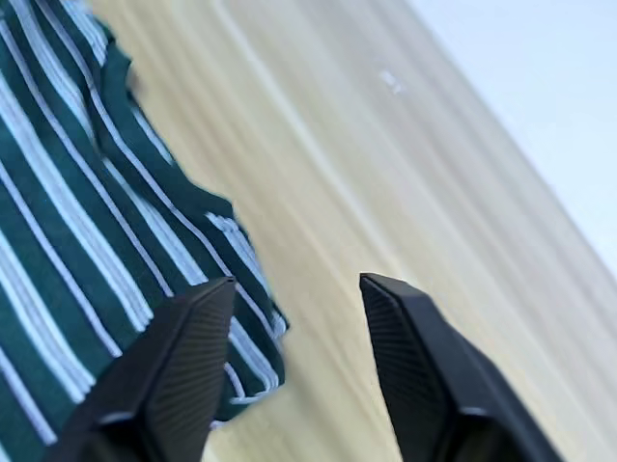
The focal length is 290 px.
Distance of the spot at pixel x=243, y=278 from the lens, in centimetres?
Approximately 18.4 centimetres
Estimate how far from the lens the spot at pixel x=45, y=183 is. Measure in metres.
Approximately 0.160 metres
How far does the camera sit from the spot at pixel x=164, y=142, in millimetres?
Approximately 205 millimetres
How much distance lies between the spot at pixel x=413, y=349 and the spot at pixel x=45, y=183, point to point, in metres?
Approximately 0.200 metres
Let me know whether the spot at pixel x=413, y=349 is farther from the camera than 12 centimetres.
No
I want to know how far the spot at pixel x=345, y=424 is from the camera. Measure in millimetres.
Approximately 172 millimetres
